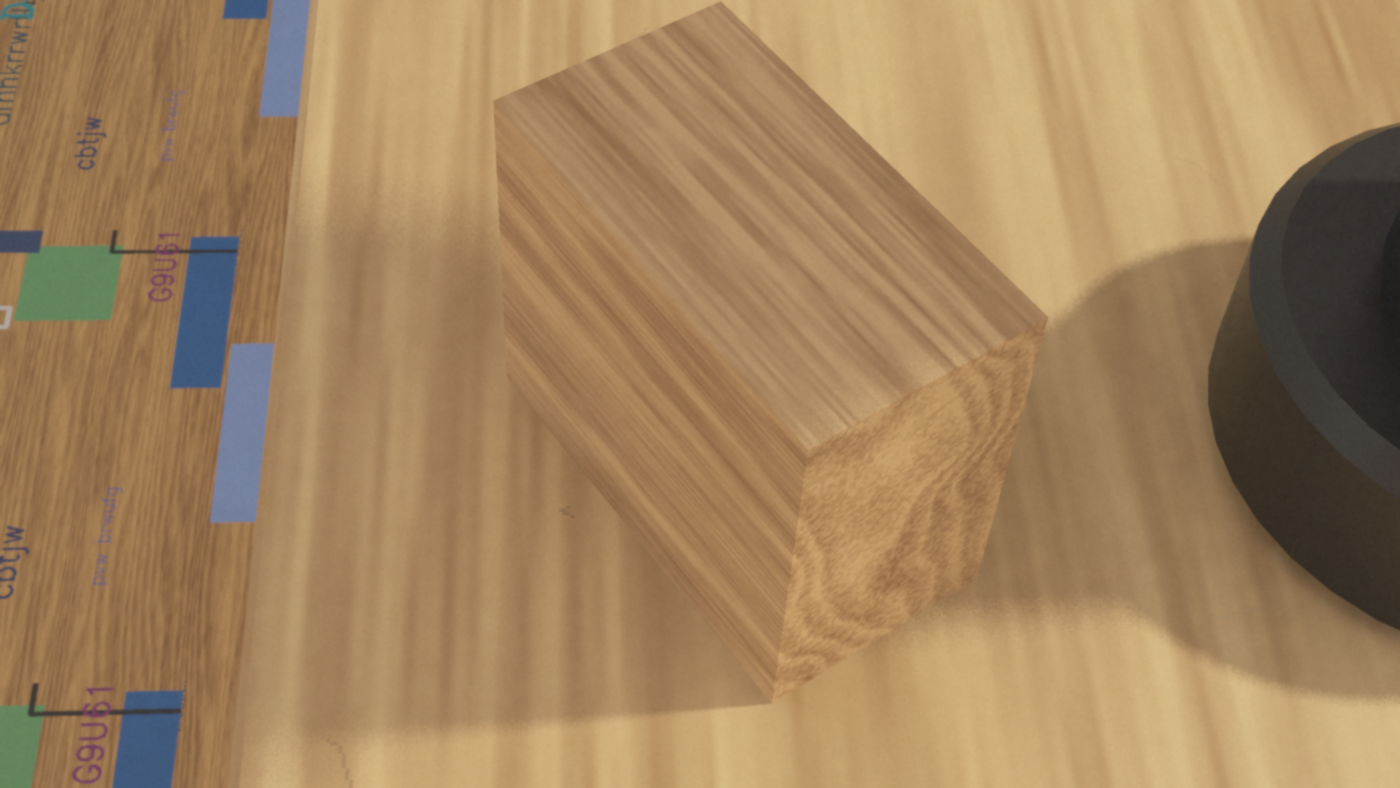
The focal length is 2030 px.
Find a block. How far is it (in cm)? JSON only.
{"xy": [756, 341], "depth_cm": 26.3}
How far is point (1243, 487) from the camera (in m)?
0.323
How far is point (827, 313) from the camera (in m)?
0.266
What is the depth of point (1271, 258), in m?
0.316
